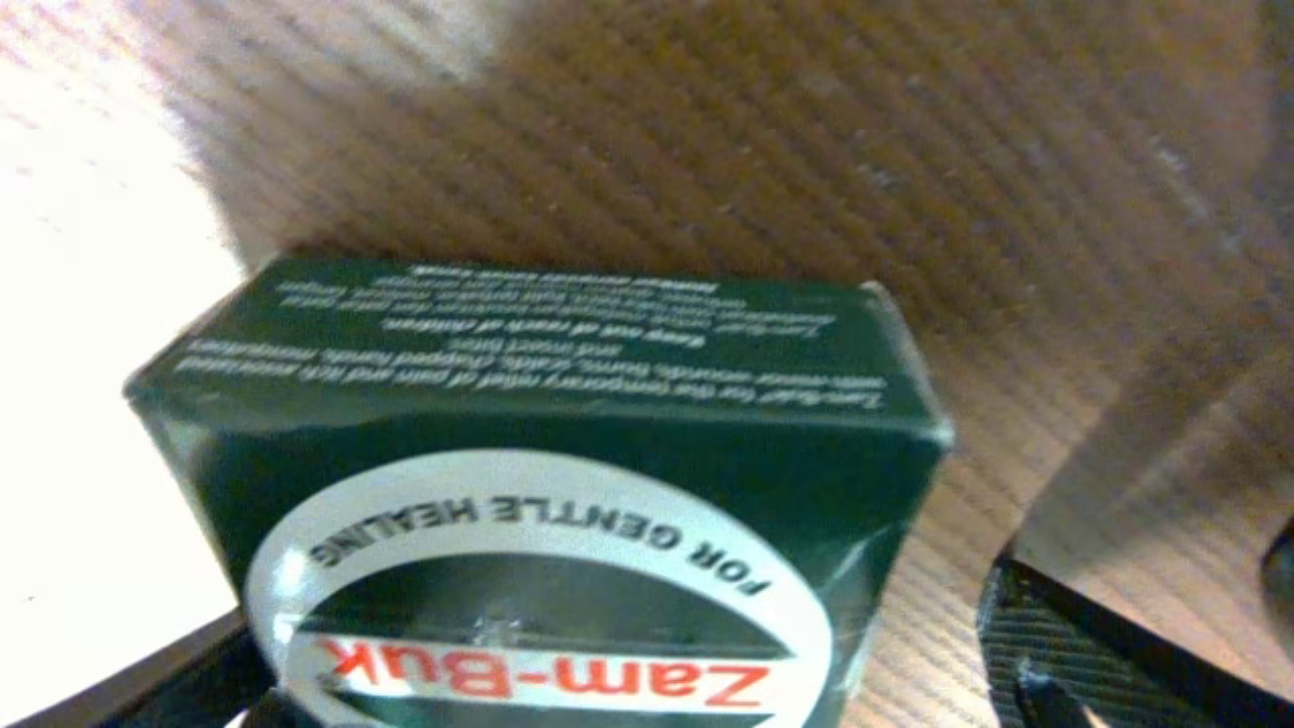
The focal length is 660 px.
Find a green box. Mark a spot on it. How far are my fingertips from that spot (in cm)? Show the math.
Where the fingertips would meet: pixel (645, 597), depth ~ 9.5 cm
Green box: pixel (555, 484), depth ~ 5.0 cm
Ahead = object depth - fingertip depth = 5.0 - 9.5 = -4.5 cm
Right of the fingertips ~ -0.7 cm
Down from the fingertips ~ -2.5 cm
Straight-line distance = sqrt(ahead**2 + right**2 + down**2) = sqrt((-4.5)**2 + (-0.7)**2 + (-2.5)**2) = 5.2 cm
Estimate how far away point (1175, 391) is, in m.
0.078
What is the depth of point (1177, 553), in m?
0.093
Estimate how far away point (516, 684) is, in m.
0.063
